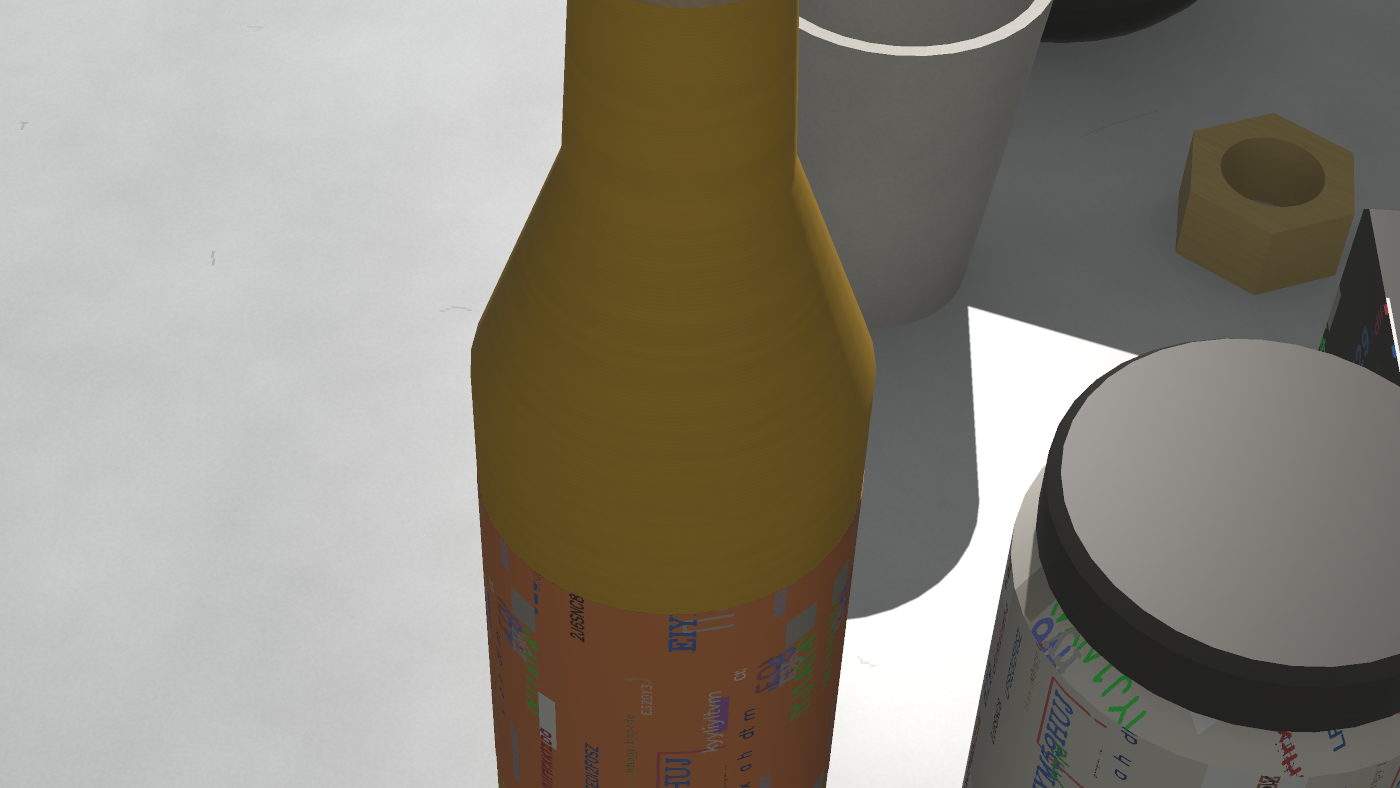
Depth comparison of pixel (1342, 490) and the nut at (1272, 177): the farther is the nut at (1272, 177).
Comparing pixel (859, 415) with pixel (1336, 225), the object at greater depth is pixel (1336, 225).
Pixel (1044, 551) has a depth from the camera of thirty-five centimetres.
